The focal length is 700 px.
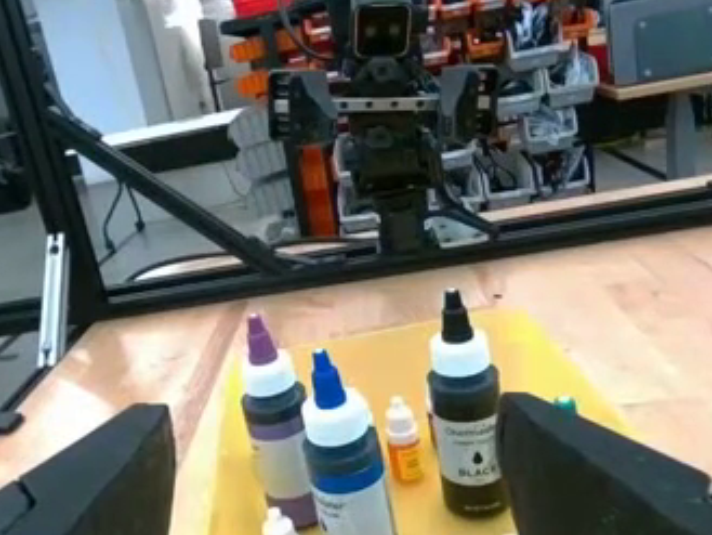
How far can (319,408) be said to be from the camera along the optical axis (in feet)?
1.001

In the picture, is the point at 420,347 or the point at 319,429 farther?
the point at 420,347

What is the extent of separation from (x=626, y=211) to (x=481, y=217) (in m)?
0.144

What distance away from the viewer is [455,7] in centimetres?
209.3

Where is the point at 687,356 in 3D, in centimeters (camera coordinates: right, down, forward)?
(21.7, 6.0, 48.8)

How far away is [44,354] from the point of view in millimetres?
659

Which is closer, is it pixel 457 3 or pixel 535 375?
pixel 535 375

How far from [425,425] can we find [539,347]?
86mm

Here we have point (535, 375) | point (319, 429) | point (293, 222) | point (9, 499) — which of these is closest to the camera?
point (9, 499)

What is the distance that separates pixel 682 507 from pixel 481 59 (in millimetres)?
2203

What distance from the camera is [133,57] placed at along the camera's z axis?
173.89 inches

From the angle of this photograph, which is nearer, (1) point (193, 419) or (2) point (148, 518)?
(2) point (148, 518)

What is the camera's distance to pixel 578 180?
232.2 cm

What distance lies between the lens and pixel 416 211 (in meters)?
0.733

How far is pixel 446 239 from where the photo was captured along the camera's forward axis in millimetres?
766

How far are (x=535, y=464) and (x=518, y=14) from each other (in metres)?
2.228

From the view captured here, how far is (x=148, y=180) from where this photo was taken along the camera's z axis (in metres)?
0.708

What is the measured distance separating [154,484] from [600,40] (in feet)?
7.961

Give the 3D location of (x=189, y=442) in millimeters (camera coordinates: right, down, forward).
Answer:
(-116, 122, 471)

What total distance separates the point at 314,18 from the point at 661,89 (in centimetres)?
103.6

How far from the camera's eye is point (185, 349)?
0.635 meters

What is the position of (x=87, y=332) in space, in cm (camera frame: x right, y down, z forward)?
(-29.2, 7.0, 72.7)

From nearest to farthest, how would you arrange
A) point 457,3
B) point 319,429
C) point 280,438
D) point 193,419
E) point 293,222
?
point 319,429 → point 280,438 → point 193,419 → point 457,3 → point 293,222
